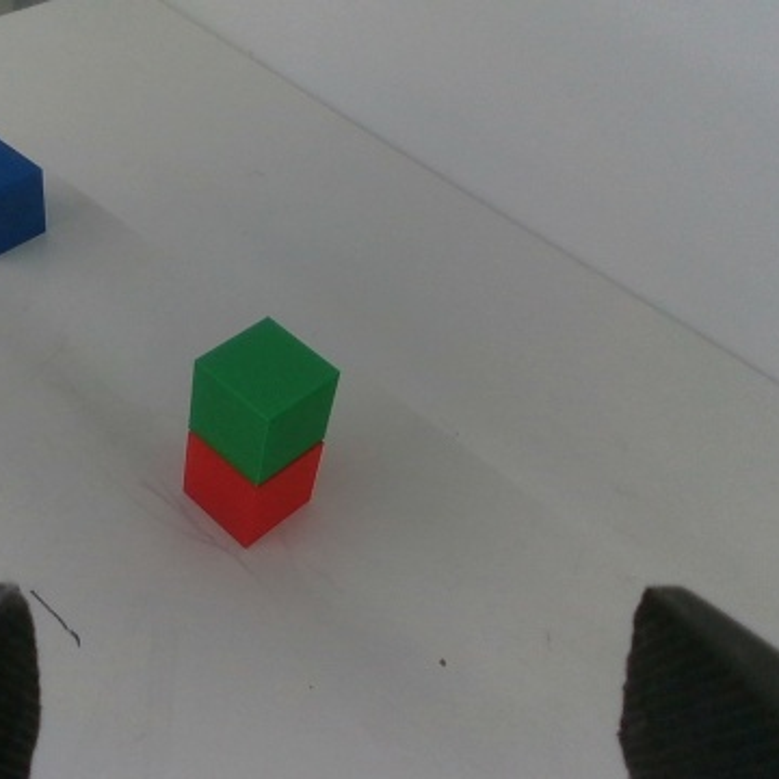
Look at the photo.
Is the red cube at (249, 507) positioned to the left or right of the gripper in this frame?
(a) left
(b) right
(a)
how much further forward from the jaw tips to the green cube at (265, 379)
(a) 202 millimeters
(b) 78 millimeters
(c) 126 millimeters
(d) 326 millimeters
(d)
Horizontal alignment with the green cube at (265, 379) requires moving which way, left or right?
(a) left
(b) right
(a)
